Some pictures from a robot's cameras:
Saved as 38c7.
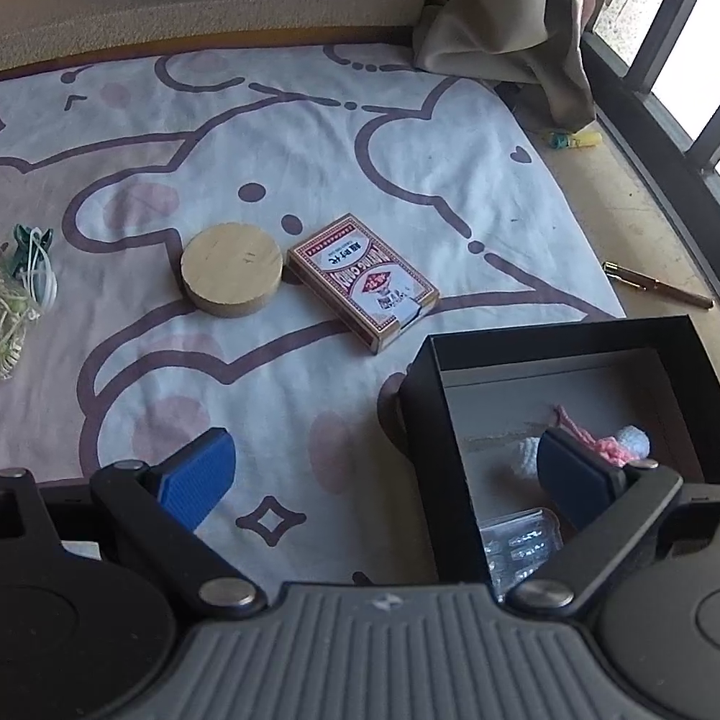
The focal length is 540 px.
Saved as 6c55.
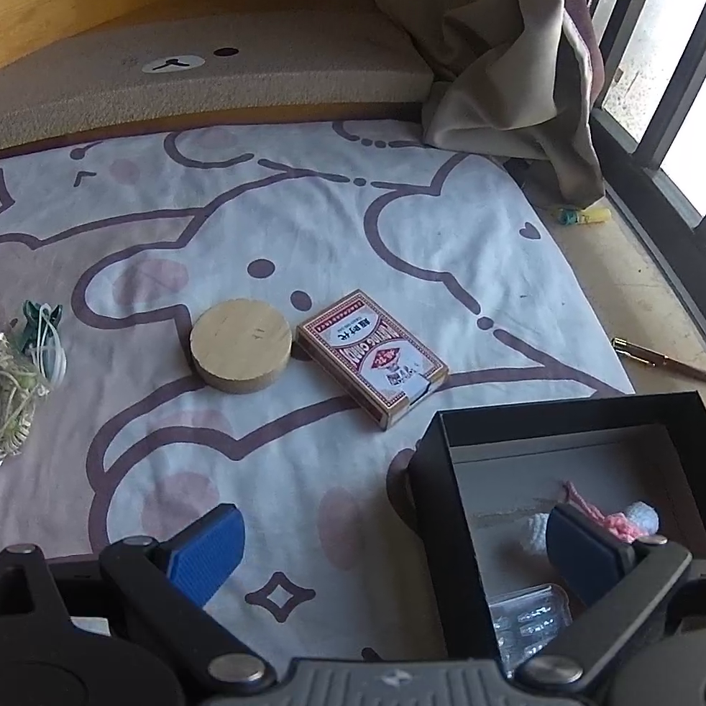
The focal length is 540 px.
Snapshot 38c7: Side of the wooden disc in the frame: left.
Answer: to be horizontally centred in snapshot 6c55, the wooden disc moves right.
